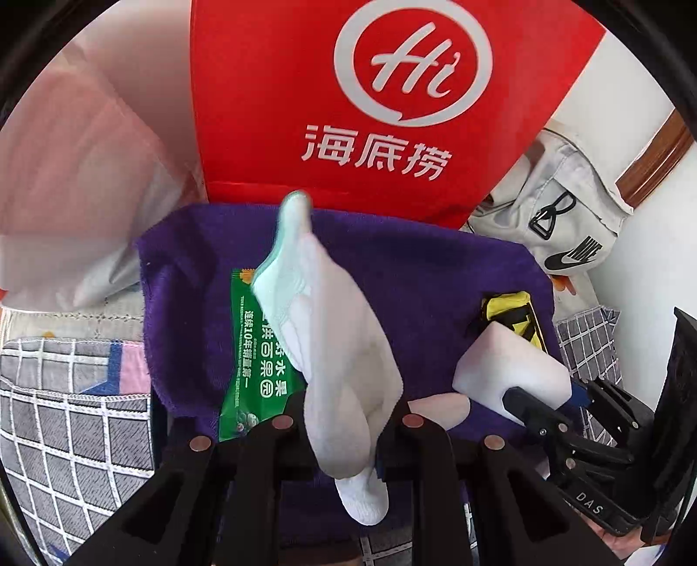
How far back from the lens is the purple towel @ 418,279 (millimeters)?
221 mm
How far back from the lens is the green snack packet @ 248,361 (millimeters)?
151 mm
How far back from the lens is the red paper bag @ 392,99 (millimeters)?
112 mm
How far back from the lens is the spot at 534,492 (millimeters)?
43 mm
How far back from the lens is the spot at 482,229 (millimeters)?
268 mm
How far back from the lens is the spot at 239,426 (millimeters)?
133 mm
